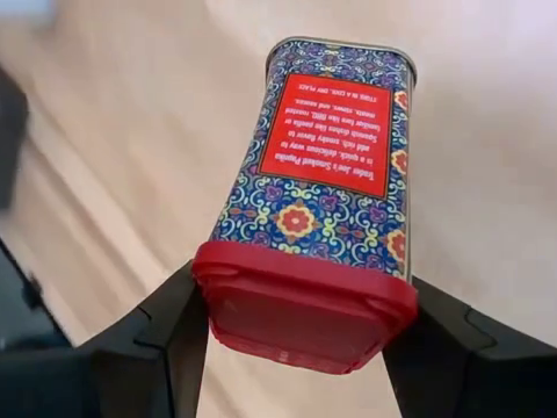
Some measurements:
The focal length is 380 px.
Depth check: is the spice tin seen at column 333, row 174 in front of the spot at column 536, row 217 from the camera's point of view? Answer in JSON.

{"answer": true}

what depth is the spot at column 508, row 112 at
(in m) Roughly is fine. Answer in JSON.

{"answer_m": 0.19}

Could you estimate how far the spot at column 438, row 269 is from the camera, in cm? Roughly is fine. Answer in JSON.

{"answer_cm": 22}

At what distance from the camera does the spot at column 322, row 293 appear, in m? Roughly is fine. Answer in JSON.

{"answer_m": 0.07}

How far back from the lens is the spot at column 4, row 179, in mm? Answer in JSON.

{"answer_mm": 415}

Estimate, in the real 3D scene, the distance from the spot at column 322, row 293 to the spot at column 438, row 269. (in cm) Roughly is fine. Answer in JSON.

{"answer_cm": 17}

